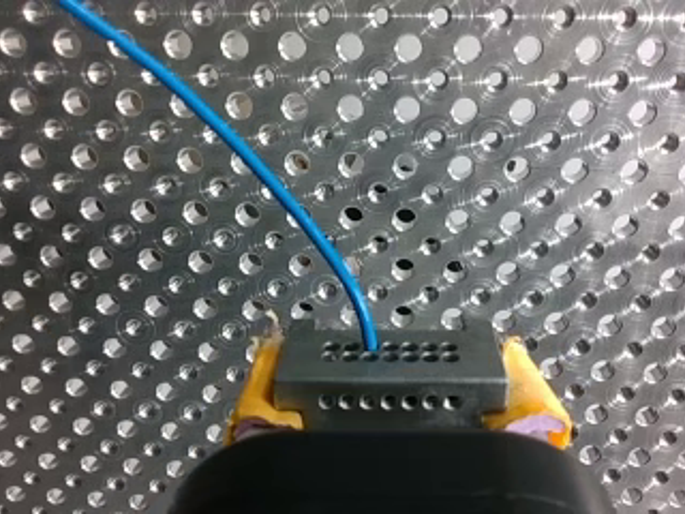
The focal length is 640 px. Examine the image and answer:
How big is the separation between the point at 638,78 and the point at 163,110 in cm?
16.6

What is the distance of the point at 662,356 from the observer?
0.808 feet

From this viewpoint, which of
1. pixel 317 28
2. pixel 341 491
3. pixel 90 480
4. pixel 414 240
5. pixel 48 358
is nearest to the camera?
pixel 341 491

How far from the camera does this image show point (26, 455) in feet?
0.996

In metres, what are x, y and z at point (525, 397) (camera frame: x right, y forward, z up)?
(0.033, 0.114, -0.025)

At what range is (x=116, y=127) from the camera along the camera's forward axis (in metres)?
0.244

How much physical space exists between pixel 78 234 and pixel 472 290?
0.514 feet

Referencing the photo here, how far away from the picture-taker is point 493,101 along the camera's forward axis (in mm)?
223

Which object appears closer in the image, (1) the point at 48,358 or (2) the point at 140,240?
(2) the point at 140,240

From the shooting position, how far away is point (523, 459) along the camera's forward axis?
7.8cm

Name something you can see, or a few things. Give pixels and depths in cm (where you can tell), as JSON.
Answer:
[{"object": "perforated counter", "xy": [632, 215], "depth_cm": 23.0}, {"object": "blue cable", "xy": [262, 172]}, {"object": "dark connector", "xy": [390, 399], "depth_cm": 11.6}]

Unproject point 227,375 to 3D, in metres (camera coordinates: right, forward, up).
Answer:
(-0.048, 0.275, -0.050)

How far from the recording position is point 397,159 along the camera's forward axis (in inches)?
9.19

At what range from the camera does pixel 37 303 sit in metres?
0.274

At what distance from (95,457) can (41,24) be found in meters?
0.184

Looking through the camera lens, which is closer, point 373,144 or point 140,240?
point 373,144

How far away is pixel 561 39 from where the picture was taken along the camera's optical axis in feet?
0.699

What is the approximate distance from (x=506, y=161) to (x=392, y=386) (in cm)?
13.9
